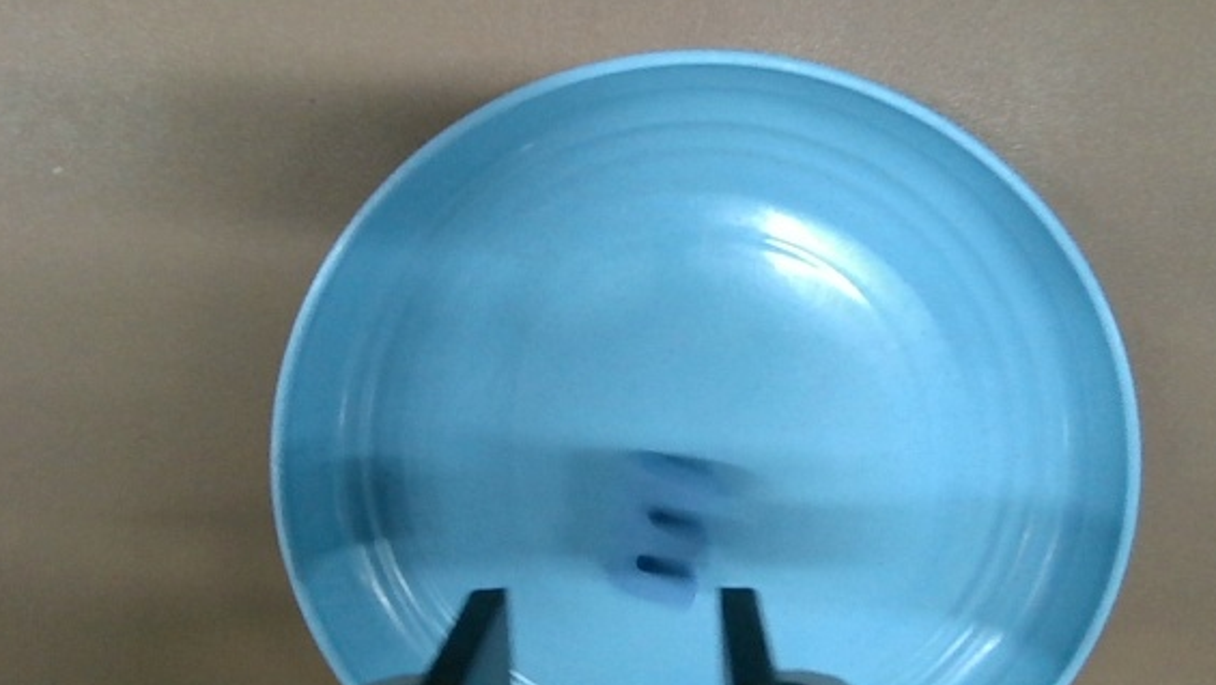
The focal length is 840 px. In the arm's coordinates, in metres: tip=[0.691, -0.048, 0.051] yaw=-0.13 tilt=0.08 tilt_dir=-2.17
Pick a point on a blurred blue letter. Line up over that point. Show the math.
Blurred blue letter: pixel (663, 539)
Spot straight below the gripper: (629, 529)
Offset right in the picture ~ 0.008 m
Offset up in the picture ~ -0.001 m
Picture right, in the arm's axes = (cos(yaw), sin(yaw)) = (cos(-0.13), sin(-0.13)) = (0.992, -0.130)
Picture up, in the arm's axes = (-sin(yaw), cos(yaw)) = (0.130, 0.992)
Move = offset right * picture right + offset up * picture up = 0.008 * (0.992, -0.130) + (-0.001) * (0.130, 0.992) = (0.008, -0.002) m
Target = tip + move = (0.691, -0.048) + (0.008, -0.002) = (0.699, -0.050) m
Length of the move = sqrt(0.008**2 + (-0.002)**2) = 0.008 m
Lined up before the move (within 0.02 m)? 0.008 < 0.02, so yes
